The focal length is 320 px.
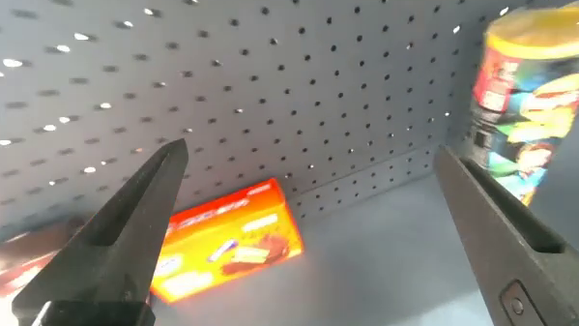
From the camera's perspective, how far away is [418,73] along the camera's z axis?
0.337 metres

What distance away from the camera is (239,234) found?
0.330m

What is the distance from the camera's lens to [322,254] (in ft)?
1.208

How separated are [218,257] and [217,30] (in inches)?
8.94

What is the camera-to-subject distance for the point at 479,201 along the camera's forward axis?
9.5cm

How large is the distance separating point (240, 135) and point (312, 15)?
12.7 cm

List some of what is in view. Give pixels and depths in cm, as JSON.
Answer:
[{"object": "orange box", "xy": [229, 240], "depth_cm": 33.1}]

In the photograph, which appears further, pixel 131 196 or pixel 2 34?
pixel 2 34

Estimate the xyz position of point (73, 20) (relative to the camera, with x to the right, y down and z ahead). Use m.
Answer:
(-0.148, -0.097, 0.218)

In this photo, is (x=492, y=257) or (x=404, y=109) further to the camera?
(x=404, y=109)

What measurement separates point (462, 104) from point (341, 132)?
0.514ft

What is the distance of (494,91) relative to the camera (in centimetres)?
27.3

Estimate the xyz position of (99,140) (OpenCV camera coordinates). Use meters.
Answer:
(-0.164, -0.019, 0.273)

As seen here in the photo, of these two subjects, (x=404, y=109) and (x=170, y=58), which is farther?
(x=404, y=109)

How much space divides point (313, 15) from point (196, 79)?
0.111m

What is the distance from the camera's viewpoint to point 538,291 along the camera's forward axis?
0.236ft

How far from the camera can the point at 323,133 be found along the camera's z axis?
13.53 inches

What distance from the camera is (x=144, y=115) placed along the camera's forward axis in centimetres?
27.3
